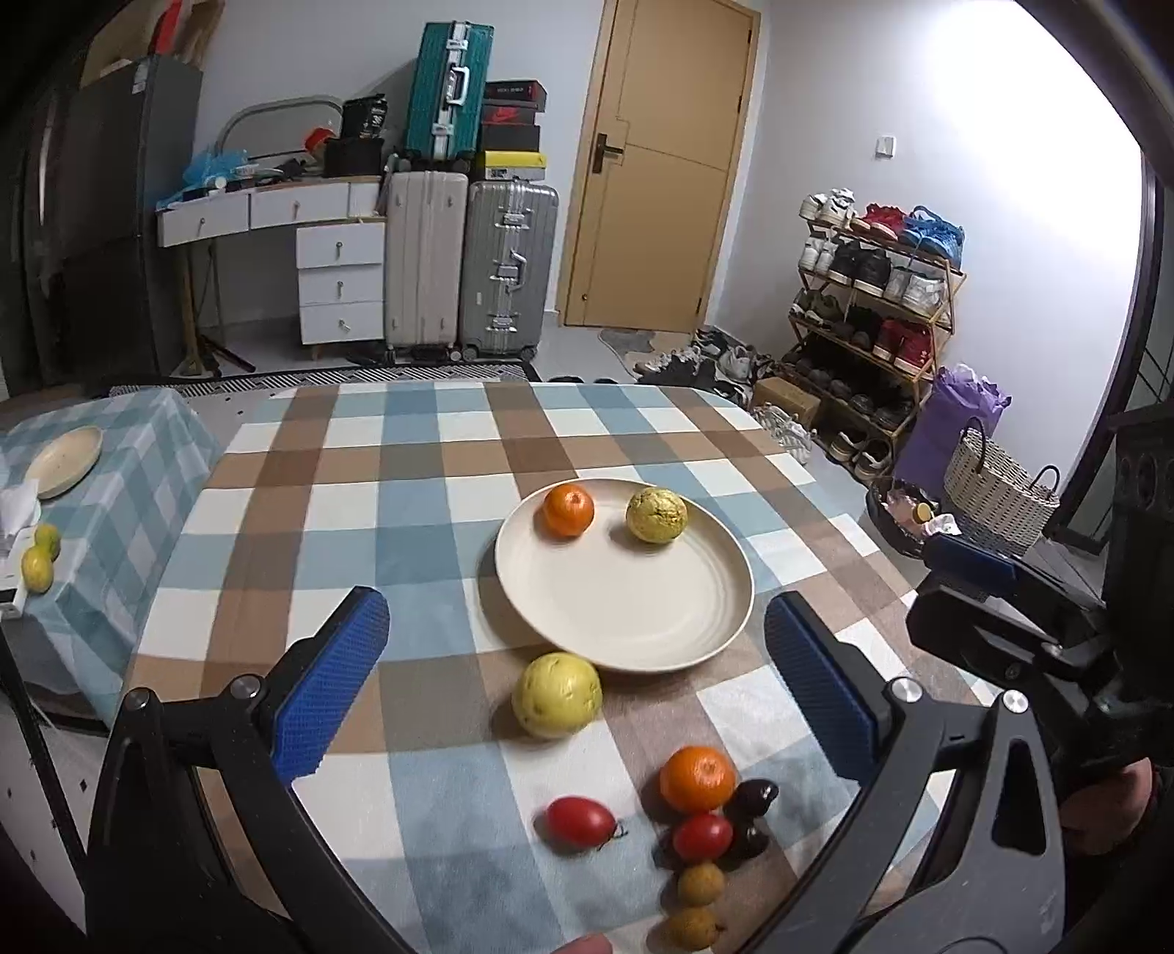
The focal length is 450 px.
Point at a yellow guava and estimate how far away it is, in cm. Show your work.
Location: (655, 516)
Edges: (630, 500), (681, 531)
Apparent size = sqrt((681 - 630)^2 + (531 - 500)^2) = 60 px
True size ≈ 6.3 cm
Depth = focal length * true size / apparent size = 450 * 6.3 / 60 = 47.2 cm
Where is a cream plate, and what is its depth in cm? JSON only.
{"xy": [632, 617], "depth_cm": 38.9}
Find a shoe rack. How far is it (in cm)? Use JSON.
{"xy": [874, 309], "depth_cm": 172.8}
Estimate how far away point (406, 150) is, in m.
1.59
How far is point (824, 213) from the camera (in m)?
1.71
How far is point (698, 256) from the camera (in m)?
2.79
